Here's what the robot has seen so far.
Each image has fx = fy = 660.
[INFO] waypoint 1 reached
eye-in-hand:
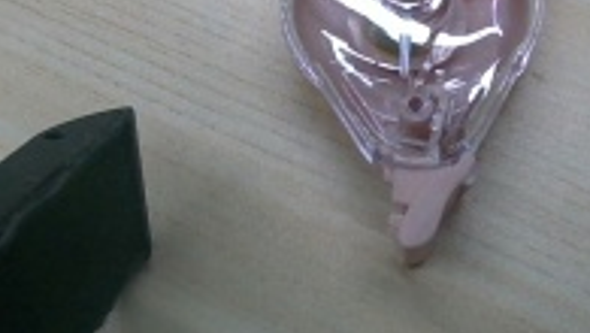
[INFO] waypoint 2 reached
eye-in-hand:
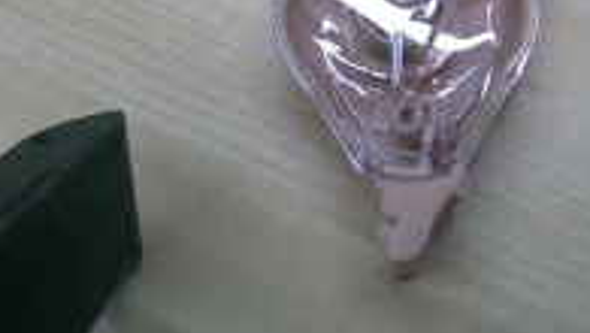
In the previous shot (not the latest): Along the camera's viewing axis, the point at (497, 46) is 10.1 centimetres out.
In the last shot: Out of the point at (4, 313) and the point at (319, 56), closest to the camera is the point at (4, 313).
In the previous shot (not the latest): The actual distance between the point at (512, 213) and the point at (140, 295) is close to 5.7 centimetres.
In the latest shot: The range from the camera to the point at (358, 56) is 10.1 centimetres.
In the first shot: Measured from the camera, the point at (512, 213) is 10.0 centimetres away.
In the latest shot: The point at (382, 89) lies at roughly 9.9 centimetres from the camera.
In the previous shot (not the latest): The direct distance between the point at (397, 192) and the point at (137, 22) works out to 5.9 centimetres.
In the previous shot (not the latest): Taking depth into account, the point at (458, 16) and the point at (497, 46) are 0.8 centimetres apart.
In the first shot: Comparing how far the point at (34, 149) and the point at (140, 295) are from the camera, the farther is the point at (140, 295).
